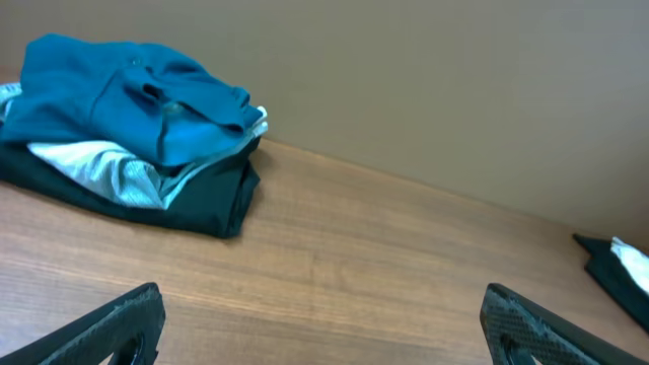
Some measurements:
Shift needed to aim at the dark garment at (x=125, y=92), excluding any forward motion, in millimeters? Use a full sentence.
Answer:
The in-plane displacement between the gripper axis and the dark garment at (x=125, y=92) amounts to 230 mm to the left and 1 mm up.
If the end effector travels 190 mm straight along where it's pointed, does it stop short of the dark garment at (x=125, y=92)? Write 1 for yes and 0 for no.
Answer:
1
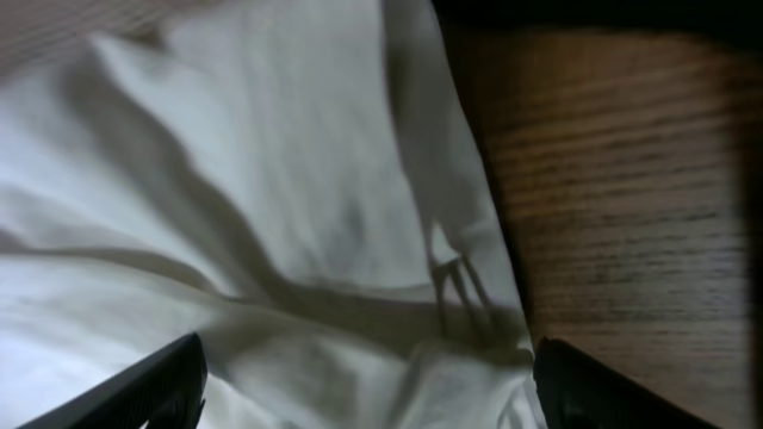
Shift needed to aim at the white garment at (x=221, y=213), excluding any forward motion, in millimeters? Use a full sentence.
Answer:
The in-plane displacement between the gripper axis and the white garment at (x=221, y=213) amounts to 46 mm to the left and 24 mm up.
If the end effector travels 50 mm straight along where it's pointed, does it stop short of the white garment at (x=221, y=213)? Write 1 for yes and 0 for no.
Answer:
0
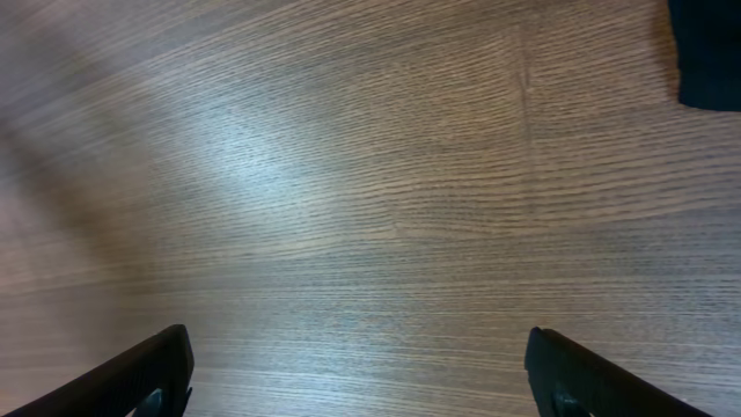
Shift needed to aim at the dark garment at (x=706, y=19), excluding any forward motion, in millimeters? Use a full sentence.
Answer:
The in-plane displacement between the gripper axis and the dark garment at (x=706, y=19) amounts to 138 mm to the right and 78 mm up.
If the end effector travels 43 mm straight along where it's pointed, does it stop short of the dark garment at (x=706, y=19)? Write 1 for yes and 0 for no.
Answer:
1
